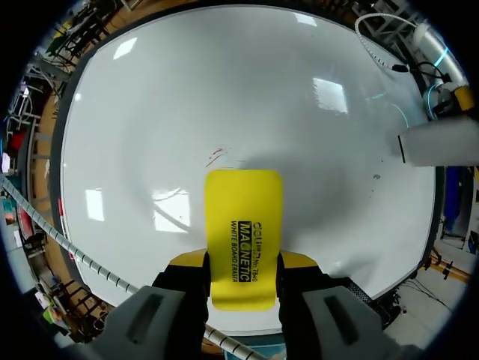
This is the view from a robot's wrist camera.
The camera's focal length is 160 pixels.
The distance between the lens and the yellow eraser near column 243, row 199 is 9.1 centimeters.
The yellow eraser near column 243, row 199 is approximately 4.5 centimeters in width.
